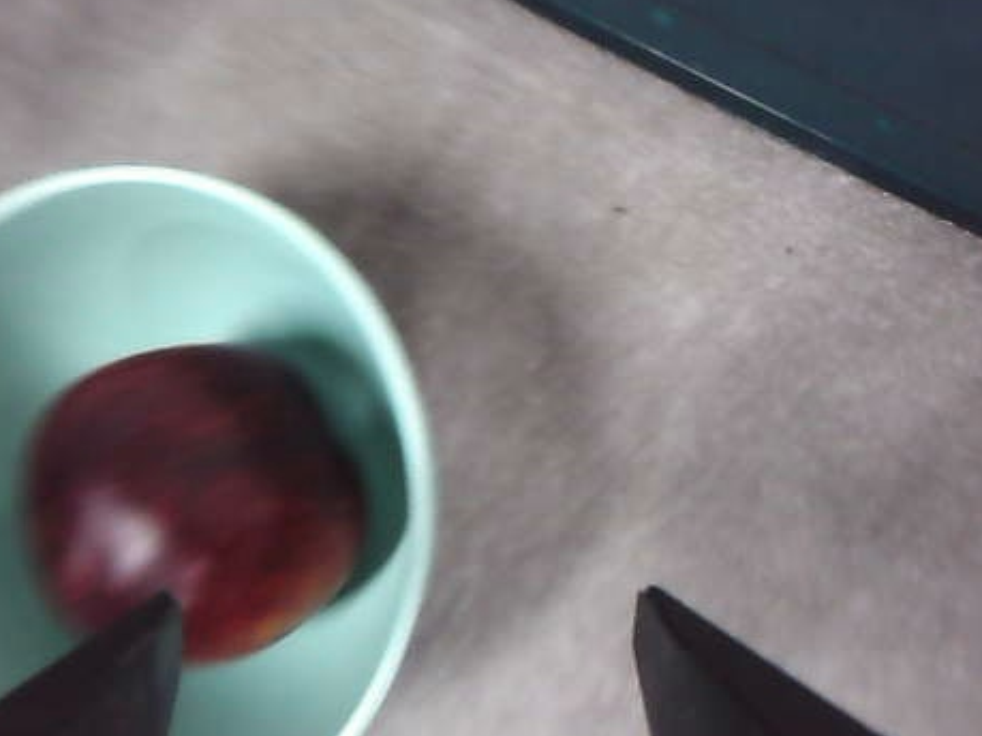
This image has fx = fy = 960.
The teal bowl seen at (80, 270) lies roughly 110 mm from the fingertips.
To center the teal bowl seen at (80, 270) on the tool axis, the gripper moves 65 mm left and 25 mm up.
